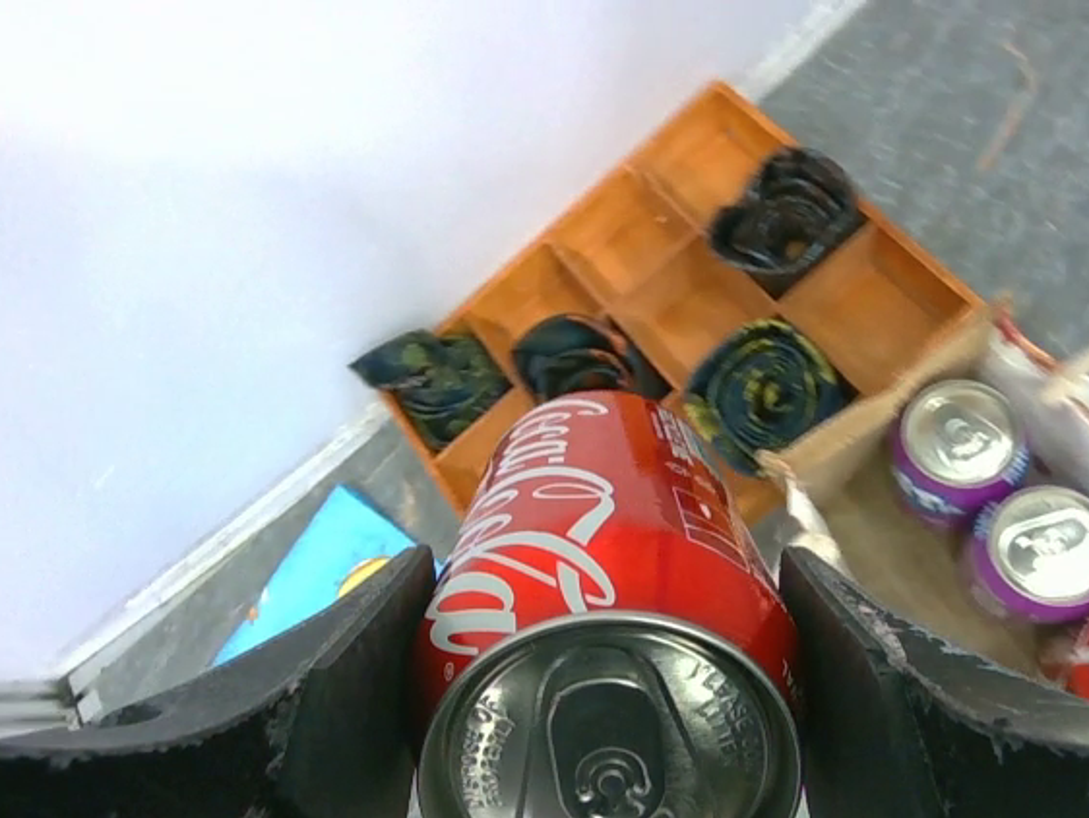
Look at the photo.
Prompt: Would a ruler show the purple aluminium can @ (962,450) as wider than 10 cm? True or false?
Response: False.

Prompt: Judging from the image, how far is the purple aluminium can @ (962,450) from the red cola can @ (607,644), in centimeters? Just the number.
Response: 31.8

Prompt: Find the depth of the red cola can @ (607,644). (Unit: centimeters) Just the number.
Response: 10.0

